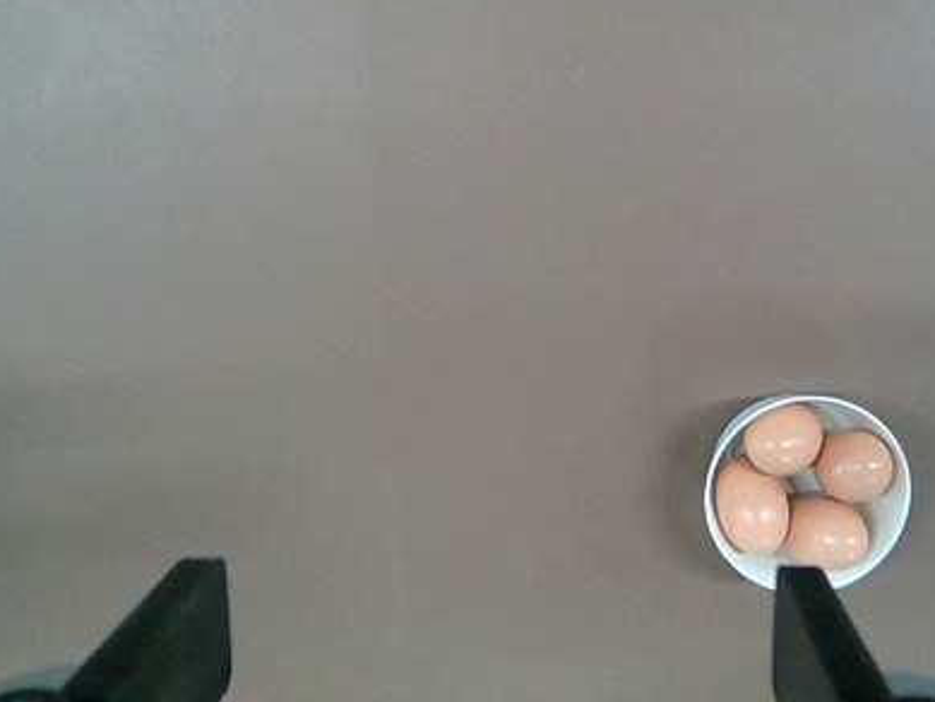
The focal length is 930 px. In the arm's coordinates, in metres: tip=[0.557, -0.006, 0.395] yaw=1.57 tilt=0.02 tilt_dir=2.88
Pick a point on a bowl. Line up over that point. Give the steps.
Bowl: pixel (888, 508)
Where the gripper would land: (543, 284)
Offset right in the image: about 0.195 m
Offset up in the image: about -0.127 m
Image right, in the arm's axes = (cos(yaw), sin(yaw)) = (cos(1.57), sin(1.57)) = (0.001, 1.000)
Image up, in the arm's axes = (-sin(yaw), cos(yaw)) = (-1.000, 0.001)
Move = offset right * image right + offset up * image up = 0.195 * (0.001, 1.000) + (-0.127) * (-1.000, 0.001) = (0.127, 0.195) m
Target = tip + move = (0.557, -0.006) + (0.127, 0.195) = (0.684, 0.189) m
Distance to move = sqrt(0.127^2 + 0.195^2) = 0.233 m
Lined up before moving (within 0.02 m)? 0.233 >= 0.02, so no
